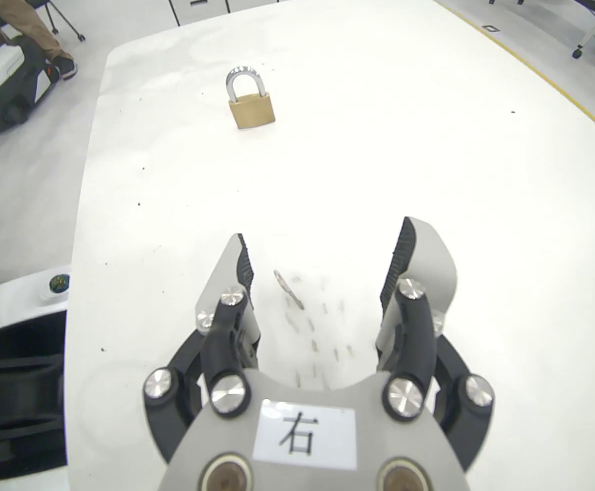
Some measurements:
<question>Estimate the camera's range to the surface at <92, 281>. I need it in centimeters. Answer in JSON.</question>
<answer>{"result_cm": 21.6}</answer>
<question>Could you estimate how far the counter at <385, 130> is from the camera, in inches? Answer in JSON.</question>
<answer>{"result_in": 9.8}</answer>
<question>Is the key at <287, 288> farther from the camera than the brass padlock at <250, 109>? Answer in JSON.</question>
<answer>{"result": false}</answer>
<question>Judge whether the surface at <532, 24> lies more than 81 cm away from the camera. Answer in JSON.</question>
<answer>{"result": true}</answer>
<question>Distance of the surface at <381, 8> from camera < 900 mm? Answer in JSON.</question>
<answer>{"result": true}</answer>
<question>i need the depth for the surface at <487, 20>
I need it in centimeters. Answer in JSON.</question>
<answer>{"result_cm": 174.0}</answer>
